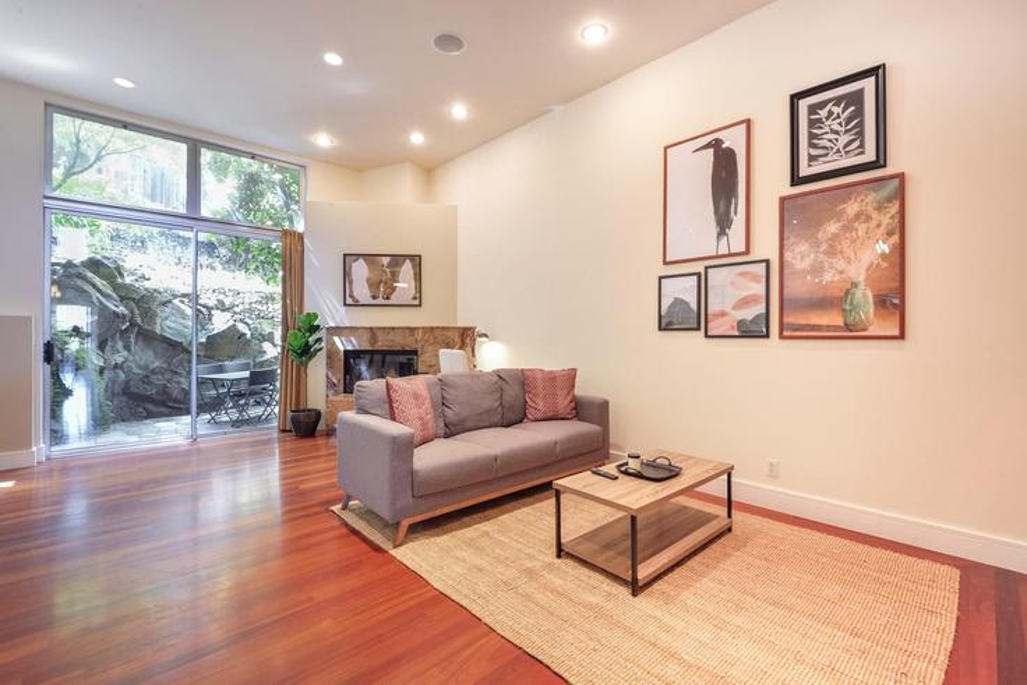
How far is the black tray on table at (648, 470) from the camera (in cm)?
251.8
